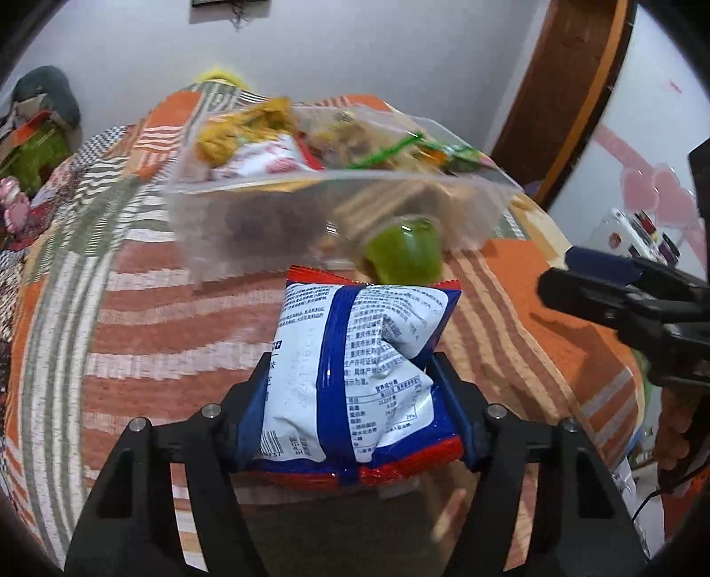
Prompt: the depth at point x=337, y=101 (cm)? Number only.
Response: 62.3

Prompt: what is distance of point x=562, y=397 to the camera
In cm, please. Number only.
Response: 13.2

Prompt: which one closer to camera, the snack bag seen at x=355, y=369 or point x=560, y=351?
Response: snack bag seen at x=355, y=369

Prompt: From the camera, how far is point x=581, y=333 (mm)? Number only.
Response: 179

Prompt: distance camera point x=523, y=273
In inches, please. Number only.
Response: 9.1

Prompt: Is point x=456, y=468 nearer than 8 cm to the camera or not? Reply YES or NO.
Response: NO

